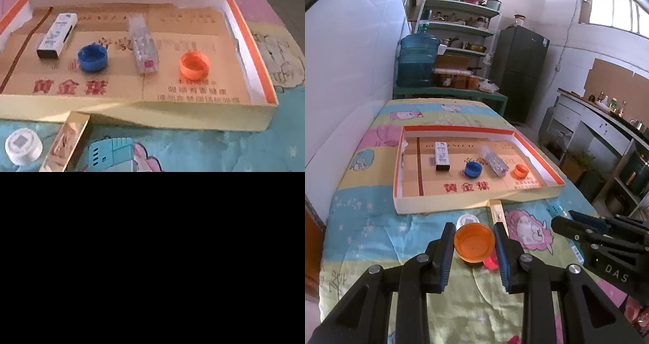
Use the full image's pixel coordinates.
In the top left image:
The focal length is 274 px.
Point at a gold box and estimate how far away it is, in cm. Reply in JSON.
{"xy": [65, 151], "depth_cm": 19.4}
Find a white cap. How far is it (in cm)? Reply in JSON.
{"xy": [23, 146], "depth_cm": 20.6}
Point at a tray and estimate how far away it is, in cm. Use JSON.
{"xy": [115, 111], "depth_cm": 21.2}
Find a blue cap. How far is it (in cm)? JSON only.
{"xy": [93, 59], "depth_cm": 28.0}
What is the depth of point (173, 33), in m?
0.30
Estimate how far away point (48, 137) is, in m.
0.22
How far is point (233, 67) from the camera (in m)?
0.26
